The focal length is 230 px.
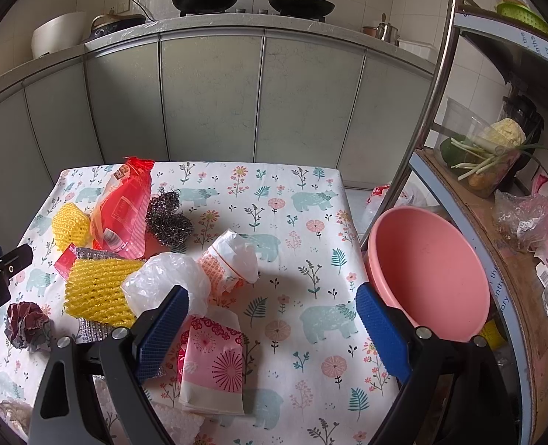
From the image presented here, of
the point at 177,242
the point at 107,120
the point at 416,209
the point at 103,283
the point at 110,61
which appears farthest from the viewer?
the point at 107,120

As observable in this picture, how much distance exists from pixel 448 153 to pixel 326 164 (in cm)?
69.7

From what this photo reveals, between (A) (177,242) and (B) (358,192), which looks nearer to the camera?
(A) (177,242)

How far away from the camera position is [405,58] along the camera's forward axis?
0.636 m

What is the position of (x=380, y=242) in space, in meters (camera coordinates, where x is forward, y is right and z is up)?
(0.298, 0.151, -0.028)

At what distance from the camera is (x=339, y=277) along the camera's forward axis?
0.233m

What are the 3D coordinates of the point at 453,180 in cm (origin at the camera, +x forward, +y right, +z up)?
(36.3, 37.9, 8.9)

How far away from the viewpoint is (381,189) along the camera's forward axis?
88.2 cm

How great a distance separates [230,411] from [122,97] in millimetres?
1065

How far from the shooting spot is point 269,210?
29.4cm

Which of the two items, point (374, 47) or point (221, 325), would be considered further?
point (374, 47)

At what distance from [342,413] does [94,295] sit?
22.4 centimetres

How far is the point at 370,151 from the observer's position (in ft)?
3.251

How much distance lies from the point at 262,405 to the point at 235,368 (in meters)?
0.040

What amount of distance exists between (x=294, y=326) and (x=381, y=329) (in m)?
0.124

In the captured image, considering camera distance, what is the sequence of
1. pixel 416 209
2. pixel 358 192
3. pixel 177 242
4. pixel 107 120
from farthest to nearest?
pixel 358 192 > pixel 107 120 > pixel 416 209 > pixel 177 242

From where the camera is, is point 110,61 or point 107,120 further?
point 107,120

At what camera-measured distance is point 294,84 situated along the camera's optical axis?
76.1 cm

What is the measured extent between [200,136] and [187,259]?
0.879 metres

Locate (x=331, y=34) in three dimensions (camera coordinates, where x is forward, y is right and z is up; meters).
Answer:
(0.596, 0.210, 0.686)

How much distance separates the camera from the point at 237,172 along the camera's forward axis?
329 mm

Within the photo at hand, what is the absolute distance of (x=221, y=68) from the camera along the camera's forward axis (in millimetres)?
688

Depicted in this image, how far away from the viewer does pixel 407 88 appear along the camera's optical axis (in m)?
0.741
